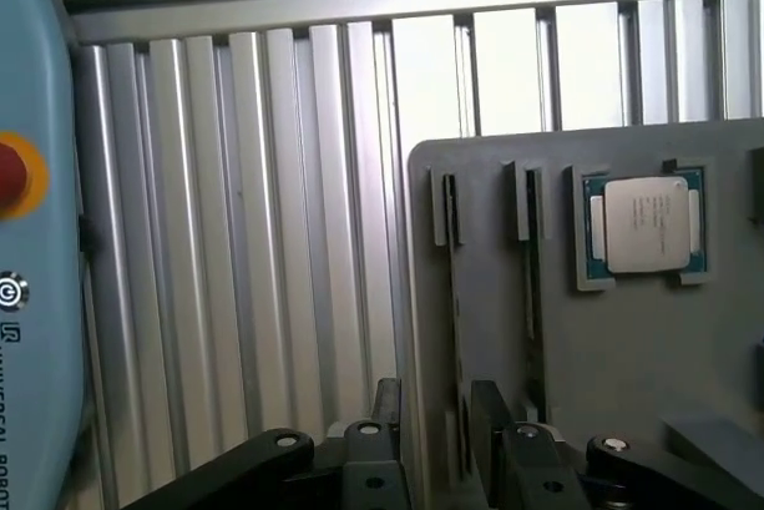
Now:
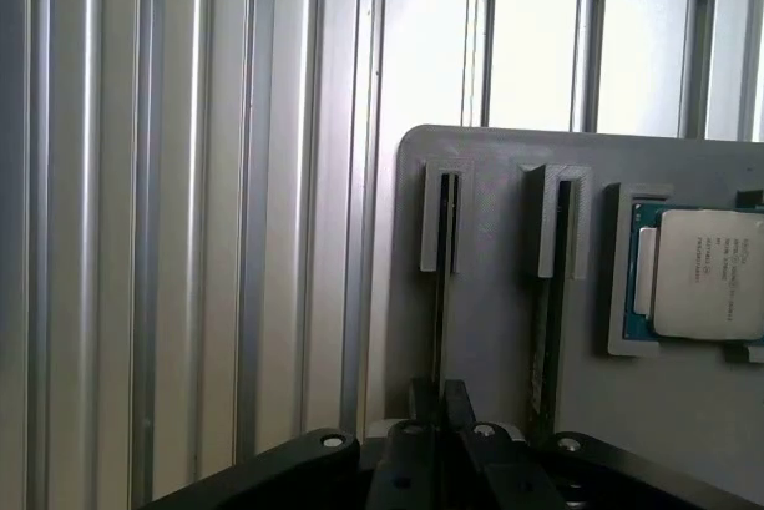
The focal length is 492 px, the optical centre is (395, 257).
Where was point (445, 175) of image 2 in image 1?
[444, 176]
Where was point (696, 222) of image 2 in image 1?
[631, 189]
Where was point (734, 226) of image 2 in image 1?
[658, 187]
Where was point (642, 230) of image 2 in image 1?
[592, 198]
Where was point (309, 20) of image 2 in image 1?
[339, 71]
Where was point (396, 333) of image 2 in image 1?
[426, 291]
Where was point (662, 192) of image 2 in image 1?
[602, 169]
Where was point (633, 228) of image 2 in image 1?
[585, 198]
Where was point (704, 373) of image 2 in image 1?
[653, 297]
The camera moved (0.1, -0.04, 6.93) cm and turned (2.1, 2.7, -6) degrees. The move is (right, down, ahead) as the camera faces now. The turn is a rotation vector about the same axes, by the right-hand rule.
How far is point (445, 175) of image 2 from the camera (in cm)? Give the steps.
In image 1: (444, 176)
Lens distortion: small
Without the rotation = (444, 176) rotated by (-2.1, -2.7, 6) degrees = (428, 199)
Parallax in y = 199 − 175 = 24 px
Pixels from centre = 199 − 257 = -58 px
Depth = (focal length × move down − pixels from centre × move ahead) ÷ parallax = (492 × (-0.04) − (-58) × 6.93) ÷ 24 = (-19.68 − (-401.94)) ÷ 24 = 382.26 ÷ 24 = 15.9 cm
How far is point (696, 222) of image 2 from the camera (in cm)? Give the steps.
In image 1: (631, 189)
Lens distortion: small
Without the rotation = (631, 189) rotated by (-2.1, -2.7, 6) degrees = (607, 232)
Parallax in x = 607 − 696 = -89 px
Pixels from centre = 607 − 395 = 212 px
Depth = (focal length × move right − pixels from centre × move ahead) ÷ parallax = (492 × 0.1 − 212 × 6.93) ÷ (-89) = (49.2 − 1469.16) ÷ (-89) = -1419.96 ÷ (-89) = 16.0 cm
